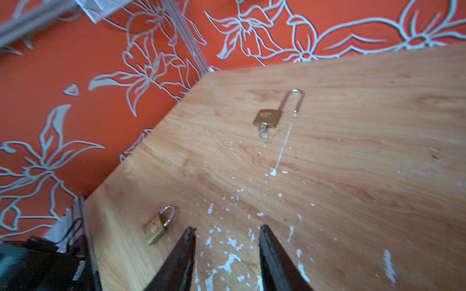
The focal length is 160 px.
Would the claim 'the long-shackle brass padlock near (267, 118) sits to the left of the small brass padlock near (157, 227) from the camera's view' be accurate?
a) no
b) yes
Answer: a
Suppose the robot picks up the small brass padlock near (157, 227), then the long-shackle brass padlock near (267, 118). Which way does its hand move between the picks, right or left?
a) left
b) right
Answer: b
